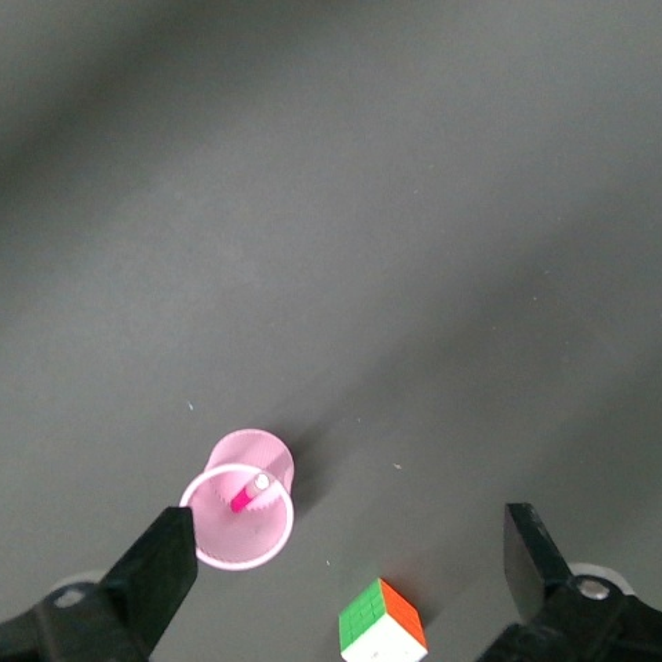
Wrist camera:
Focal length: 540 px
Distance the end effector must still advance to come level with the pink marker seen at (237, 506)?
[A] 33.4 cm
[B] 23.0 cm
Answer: [A] 33.4 cm
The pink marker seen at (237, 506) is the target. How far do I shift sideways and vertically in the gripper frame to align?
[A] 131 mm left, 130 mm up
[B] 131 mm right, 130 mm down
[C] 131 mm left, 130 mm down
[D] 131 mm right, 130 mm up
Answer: [C] 131 mm left, 130 mm down
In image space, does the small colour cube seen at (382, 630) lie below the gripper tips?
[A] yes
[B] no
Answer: [A] yes
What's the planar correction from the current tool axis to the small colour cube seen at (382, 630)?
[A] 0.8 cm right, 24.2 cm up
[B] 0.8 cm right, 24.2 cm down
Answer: [B] 0.8 cm right, 24.2 cm down
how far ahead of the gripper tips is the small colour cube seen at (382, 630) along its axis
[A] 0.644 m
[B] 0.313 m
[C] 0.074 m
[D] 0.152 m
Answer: [B] 0.313 m
